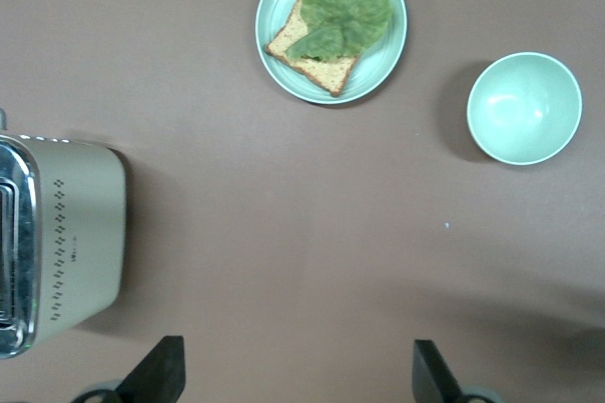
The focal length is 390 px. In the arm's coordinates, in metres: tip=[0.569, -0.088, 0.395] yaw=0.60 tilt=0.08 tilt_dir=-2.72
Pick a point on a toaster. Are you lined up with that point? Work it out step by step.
Toaster: pixel (63, 200)
Where the gripper would land: (339, 237)
Error right in the image ~ -0.308 m
Error up in the image ~ 0.063 m
Image right, in the arm's axes = (cos(yaw), sin(yaw)) = (cos(0.60), sin(0.60)) = (0.825, 0.565)
Image up, in the arm's axes = (-sin(yaw), cos(yaw)) = (-0.565, 0.825)
Move = error right * image right + error up * image up = -0.308 * (0.825, 0.565) + 0.063 * (-0.565, 0.825) = (-0.290, -0.122) m
Target = tip + move = (0.569, -0.088) + (-0.290, -0.122) = (0.279, -0.210) m
Distance to move = sqrt((-0.290)**2 + (-0.122)**2) = 0.315 m
Lined up (within 0.02 m)? 0.315 >= 0.02, so no
